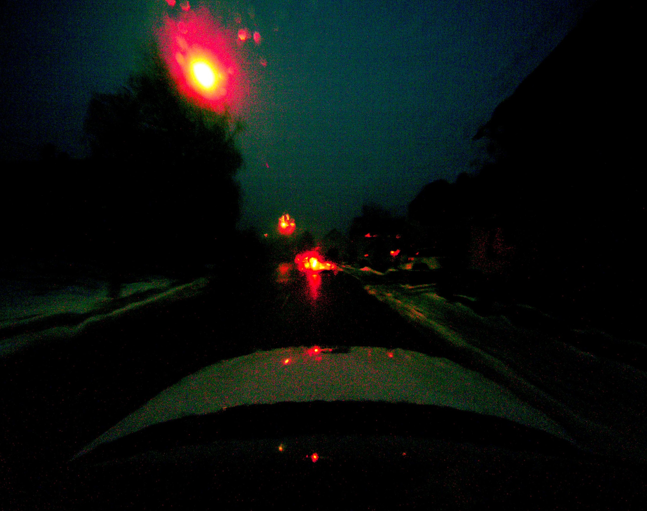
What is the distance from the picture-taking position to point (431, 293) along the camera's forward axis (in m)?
9.09

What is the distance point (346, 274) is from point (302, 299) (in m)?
10.7

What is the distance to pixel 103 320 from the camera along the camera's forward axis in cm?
541

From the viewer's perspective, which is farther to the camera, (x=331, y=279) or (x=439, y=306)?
(x=331, y=279)

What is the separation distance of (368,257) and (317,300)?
34.4 meters

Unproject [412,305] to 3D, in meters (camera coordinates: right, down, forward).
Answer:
(2.37, 1.42, 6.78)

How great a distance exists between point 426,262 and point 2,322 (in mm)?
14127

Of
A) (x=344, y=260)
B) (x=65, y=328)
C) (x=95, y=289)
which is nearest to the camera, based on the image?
(x=65, y=328)

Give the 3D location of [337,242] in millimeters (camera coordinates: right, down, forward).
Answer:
(2922, -3531, 73699)

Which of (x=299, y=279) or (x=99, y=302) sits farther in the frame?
(x=299, y=279)

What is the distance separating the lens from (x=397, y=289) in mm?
11087

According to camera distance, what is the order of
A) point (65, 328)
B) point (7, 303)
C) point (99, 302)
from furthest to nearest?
1. point (99, 302)
2. point (7, 303)
3. point (65, 328)

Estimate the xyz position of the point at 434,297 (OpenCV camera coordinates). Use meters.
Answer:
(3.54, 1.44, 8.05)

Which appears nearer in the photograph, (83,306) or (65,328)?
(65,328)

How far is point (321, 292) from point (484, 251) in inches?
328

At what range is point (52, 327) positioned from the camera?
490 cm

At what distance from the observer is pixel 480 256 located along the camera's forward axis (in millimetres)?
11797

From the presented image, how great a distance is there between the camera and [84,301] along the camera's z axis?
22.9ft

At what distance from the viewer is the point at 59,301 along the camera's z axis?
21.8 feet

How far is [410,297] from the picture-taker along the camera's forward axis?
8.14 meters

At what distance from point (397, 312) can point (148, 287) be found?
9.87 meters

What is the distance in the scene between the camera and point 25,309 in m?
5.62

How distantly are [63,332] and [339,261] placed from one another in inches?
1229
